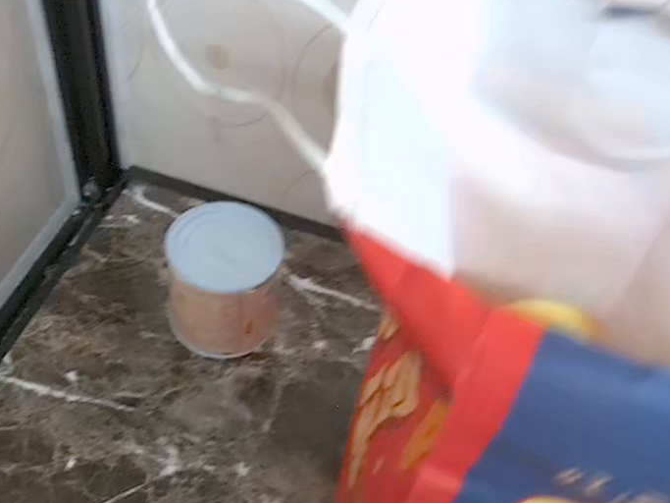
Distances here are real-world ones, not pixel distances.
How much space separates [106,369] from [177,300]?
0.063m

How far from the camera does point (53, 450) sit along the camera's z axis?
36.9 centimetres

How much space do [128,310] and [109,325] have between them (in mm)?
17

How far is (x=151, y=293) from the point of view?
46.2cm

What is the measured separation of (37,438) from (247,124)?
0.273 m

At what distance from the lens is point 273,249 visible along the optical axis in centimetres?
42.0

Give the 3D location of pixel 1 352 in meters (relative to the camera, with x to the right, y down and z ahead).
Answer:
(-0.232, 0.066, 0.436)

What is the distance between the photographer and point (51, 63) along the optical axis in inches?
19.63

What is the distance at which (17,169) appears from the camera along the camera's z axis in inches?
19.35

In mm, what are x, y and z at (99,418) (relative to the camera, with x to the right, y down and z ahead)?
(-146, 96, 388)

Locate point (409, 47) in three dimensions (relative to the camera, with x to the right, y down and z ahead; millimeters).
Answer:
(26, -68, 254)

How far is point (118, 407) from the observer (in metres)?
0.395

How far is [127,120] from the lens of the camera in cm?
55.8

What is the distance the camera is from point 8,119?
0.470m

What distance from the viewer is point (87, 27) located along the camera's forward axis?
1.584 feet
